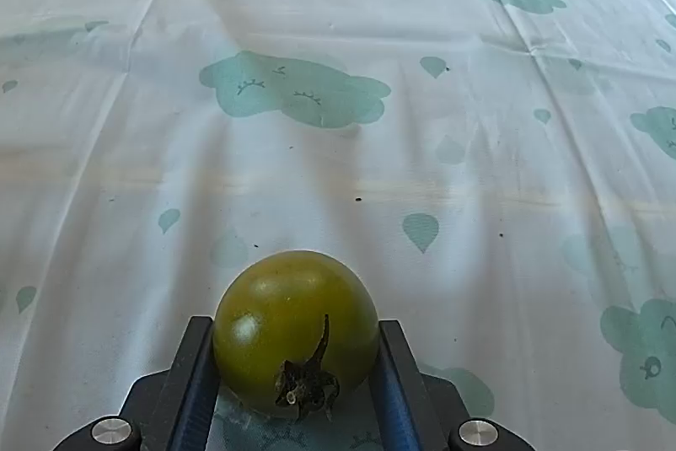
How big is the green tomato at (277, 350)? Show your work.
Physical size ≈ 3.5 cm
Edge pixels: (235, 393), (354, 274)
Apparent size = √((354 − 235)² + (393 − 274)²) = 168 px
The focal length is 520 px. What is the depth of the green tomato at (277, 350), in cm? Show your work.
Depth = focal length × physical size ÷ apparent size = 520 × 3.5 ÷ 168 = 10.8 cm
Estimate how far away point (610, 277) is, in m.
0.14
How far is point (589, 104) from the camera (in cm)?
19.8
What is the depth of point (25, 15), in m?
0.24
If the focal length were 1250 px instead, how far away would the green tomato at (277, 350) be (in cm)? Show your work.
Depth = focal length × physical size ÷ apparent size = 1250 × 3.5 ÷ 168 = 26.0 cm
